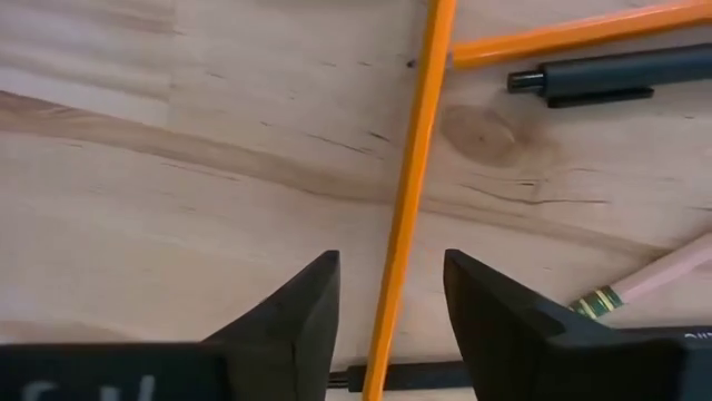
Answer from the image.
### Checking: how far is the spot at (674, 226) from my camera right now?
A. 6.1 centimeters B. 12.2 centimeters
B.

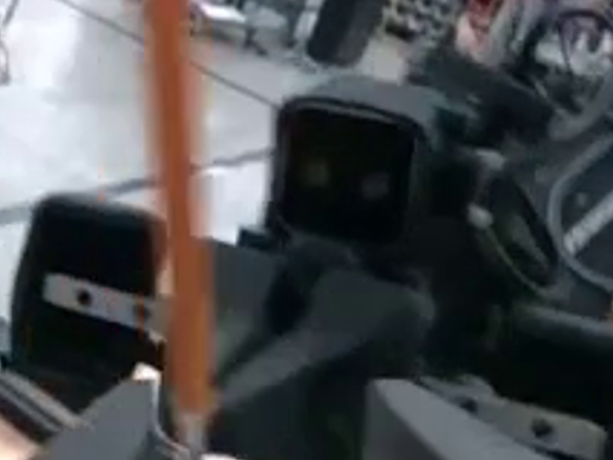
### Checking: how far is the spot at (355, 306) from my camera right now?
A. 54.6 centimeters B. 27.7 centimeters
B.

